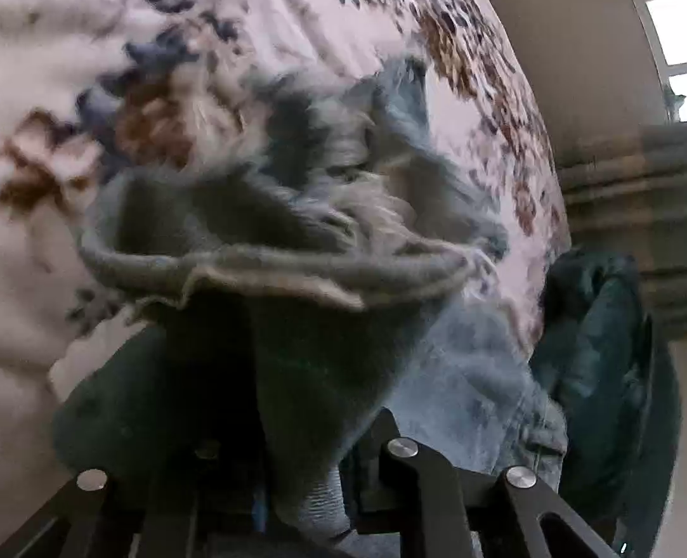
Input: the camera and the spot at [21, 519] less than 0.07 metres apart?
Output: No.
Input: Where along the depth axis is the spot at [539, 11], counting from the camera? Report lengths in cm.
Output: 99 centimetres, roughly.
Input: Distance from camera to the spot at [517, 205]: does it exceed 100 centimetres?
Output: No.
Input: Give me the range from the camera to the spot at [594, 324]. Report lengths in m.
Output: About 0.69 metres from the camera.
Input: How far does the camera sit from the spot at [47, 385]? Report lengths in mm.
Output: 143 millimetres.
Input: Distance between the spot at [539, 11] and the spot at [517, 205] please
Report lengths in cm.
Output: 89 centimetres
